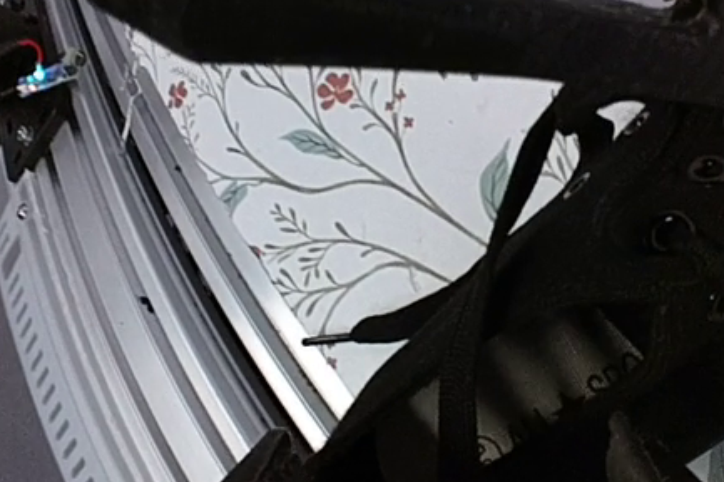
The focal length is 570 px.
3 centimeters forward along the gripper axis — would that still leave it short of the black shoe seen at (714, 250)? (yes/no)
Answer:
No
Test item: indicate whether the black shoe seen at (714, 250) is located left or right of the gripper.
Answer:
The answer is right.
